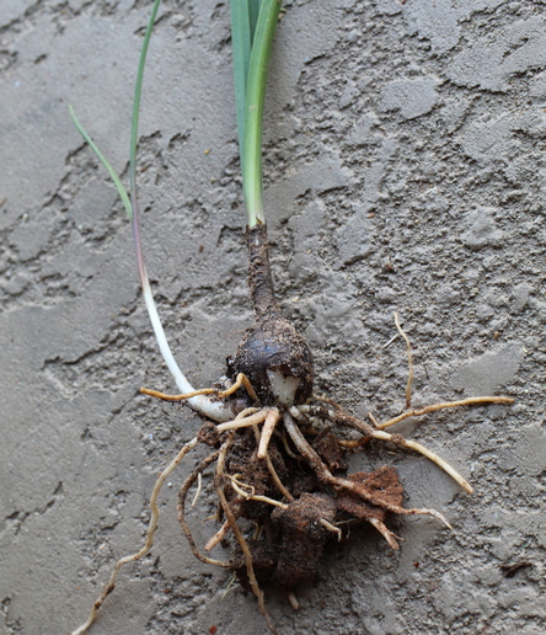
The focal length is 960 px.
Which is nearer to the camera, would you say: the white root near (268, 431) or the narrow green leaf near (105, 164)?
[a] the white root [b] the narrow green leaf
Answer: [a] the white root
Measure longest side of the narrow green leaf near (105, 164).
[a] 3 centimetres [b] 4 centimetres
Answer: [b] 4 centimetres
What would a ruler say the thin fibrous root near (344, 481) is, lengthwise?
[a] 12 centimetres [b] 6 centimetres
Answer: [b] 6 centimetres
What's the range from the camera to the thin fibrous root near (344, 481)?
[a] 28 centimetres [b] 17 centimetres [c] 10 centimetres [d] 45 centimetres
Answer: [a] 28 centimetres
